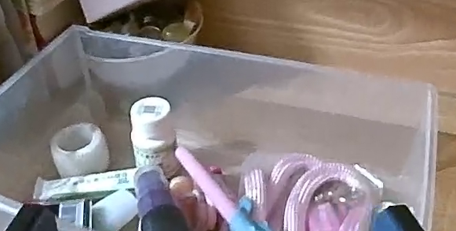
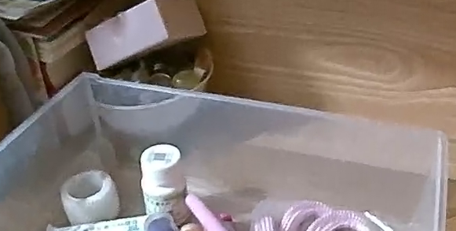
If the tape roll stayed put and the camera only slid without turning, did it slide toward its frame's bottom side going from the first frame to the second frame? No
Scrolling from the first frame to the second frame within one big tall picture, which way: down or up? Up
